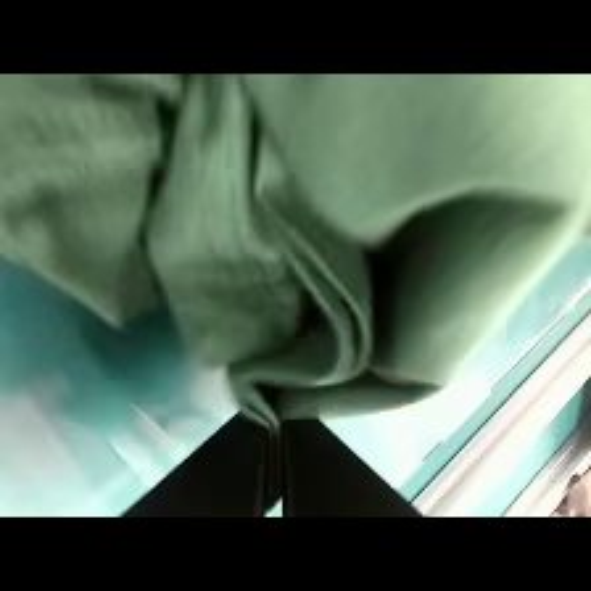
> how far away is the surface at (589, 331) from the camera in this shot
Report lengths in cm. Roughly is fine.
39 centimeters
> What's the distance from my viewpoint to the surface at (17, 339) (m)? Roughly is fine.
0.15 meters
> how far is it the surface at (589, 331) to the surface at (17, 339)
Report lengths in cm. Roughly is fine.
35 centimeters
